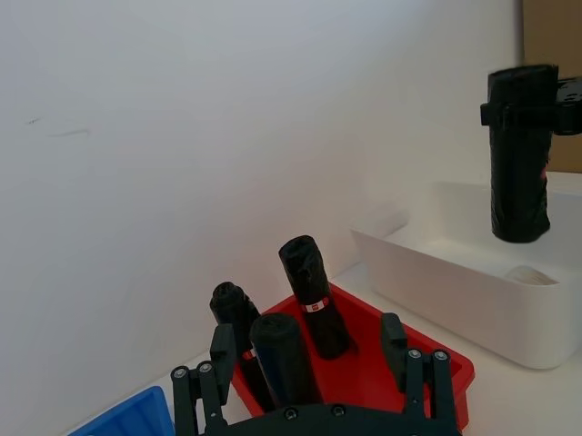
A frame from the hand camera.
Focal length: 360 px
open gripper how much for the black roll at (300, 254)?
approx. 3.8 centimeters
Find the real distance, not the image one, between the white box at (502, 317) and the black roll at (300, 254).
approx. 21.0 centimeters
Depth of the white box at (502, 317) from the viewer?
approx. 35.0 centimeters
